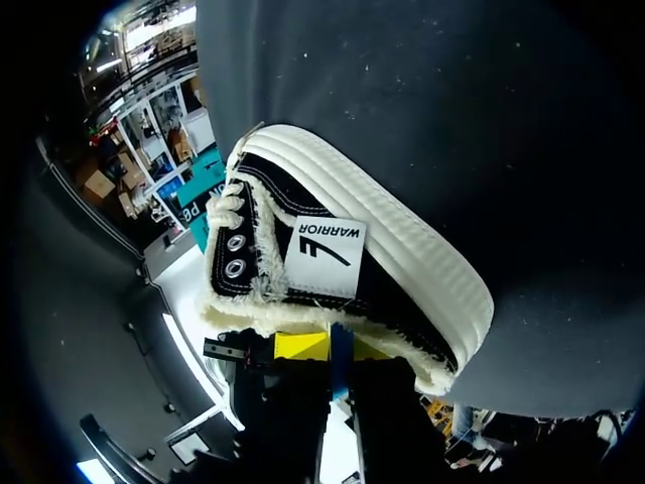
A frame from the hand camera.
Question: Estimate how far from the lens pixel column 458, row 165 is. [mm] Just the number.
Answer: 69

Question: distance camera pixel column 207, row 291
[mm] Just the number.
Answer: 88

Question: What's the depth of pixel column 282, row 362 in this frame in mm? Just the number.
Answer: 72

